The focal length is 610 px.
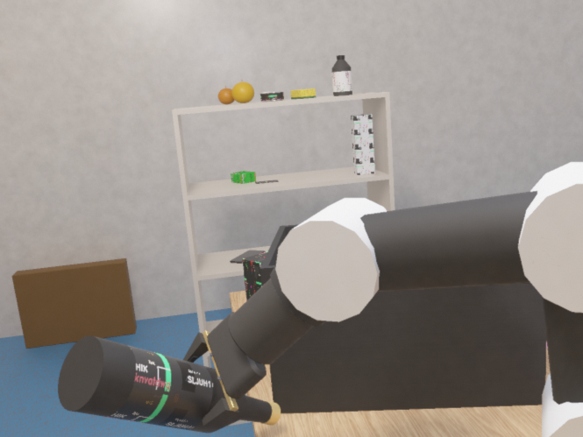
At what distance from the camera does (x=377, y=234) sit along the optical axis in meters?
0.589

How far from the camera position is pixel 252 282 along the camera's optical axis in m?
1.102

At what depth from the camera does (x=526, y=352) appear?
817mm

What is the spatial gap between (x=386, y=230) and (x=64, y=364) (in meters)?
0.364

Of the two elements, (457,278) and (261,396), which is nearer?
(457,278)

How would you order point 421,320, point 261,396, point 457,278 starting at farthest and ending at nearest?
1. point 261,396
2. point 421,320
3. point 457,278

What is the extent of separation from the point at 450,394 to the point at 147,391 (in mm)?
432

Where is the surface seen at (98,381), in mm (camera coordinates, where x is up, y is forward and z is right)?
(-159, 590, -188)

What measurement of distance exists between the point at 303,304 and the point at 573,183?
0.280m

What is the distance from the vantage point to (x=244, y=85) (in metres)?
2.237

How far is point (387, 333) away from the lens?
0.829 metres

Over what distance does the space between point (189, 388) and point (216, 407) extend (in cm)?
3.7

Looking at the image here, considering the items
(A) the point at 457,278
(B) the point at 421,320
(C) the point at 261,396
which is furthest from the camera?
(C) the point at 261,396

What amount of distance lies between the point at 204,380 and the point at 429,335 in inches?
12.47

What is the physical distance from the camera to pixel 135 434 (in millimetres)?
2282

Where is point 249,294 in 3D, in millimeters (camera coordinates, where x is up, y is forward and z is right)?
(-141, 1117, -78)

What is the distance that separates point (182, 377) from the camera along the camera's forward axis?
0.670 meters

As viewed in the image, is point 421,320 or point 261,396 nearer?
point 421,320

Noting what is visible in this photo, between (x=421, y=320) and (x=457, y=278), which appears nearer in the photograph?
(x=457, y=278)

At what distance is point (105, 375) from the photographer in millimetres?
595

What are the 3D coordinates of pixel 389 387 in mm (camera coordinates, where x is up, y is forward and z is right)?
(-238, 846, 138)

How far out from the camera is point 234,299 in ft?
4.535

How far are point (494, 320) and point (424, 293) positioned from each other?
10.1 cm
